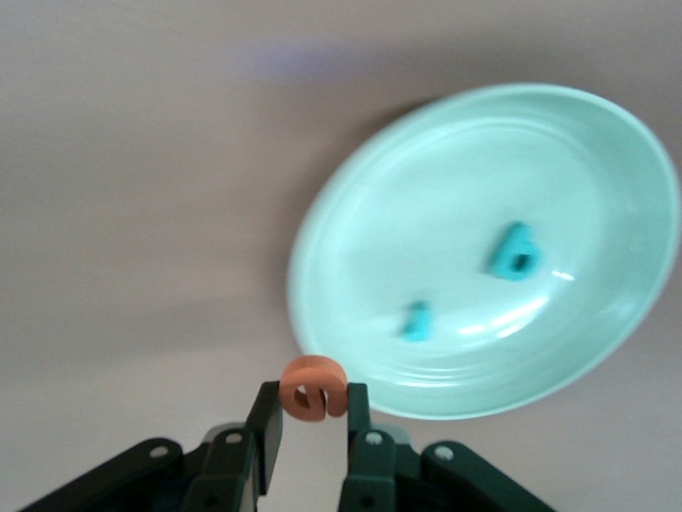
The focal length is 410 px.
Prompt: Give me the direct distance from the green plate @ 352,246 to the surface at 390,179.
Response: It comes to 40 millimetres.

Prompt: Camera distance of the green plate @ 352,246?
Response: The depth is 216 millimetres.

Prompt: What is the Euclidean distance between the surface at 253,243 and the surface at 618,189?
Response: It's about 191 millimetres.

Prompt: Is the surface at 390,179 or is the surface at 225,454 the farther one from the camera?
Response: Farther: the surface at 390,179

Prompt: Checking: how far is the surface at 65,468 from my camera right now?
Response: It's roughly 289 millimetres from the lens.

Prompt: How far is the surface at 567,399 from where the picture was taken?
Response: The surface at 567,399 sits about 303 millimetres away.

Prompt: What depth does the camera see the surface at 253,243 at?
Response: The depth is 217 millimetres.

